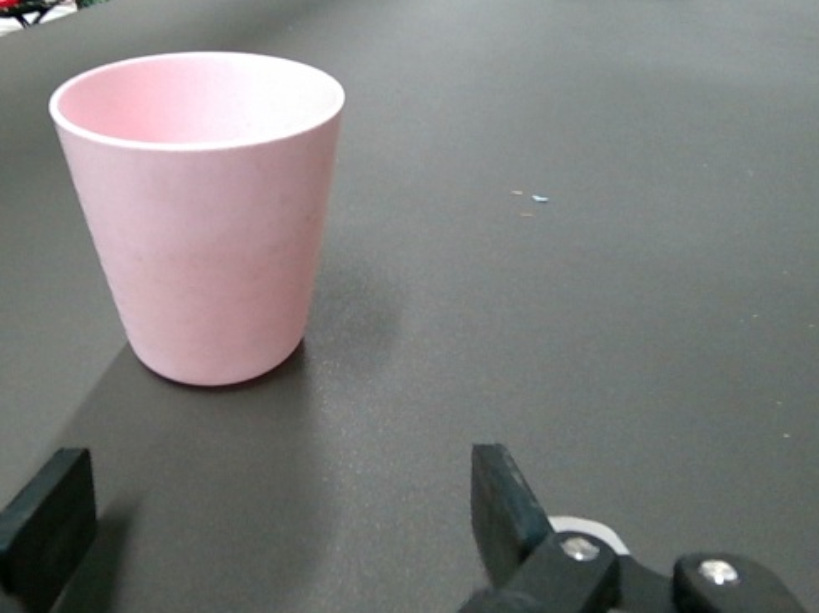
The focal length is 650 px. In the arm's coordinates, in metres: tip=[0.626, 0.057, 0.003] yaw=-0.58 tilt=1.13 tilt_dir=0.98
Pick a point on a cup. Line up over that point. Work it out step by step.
Cup: at (200, 154)
Where the gripper would land: (286, 491)
Offset right in the image ≈ -0.018 m
Offset up in the image ≈ 0.023 m
Image right, in the arm's axes = (cos(yaw), sin(yaw)) = (cos(-0.58), sin(-0.58)) = (0.836, -0.548)
Image up, in the arm's axes = (-sin(yaw), cos(yaw)) = (0.548, 0.836)
Move = offset right × image right + offset up × image up = -0.018 × (0.836, -0.548) + 0.023 × (0.548, 0.836) = (-0.002, 0.029) m
Goal = tip + move = (0.626, 0.057) + (-0.002, 0.029) = (0.624, 0.086) m
Length of the move = √((-0.002)² + 0.029²) = 0.029 m
Lined up before the move (within 0.02 m)? 0.029 ≥ 0.02, so no
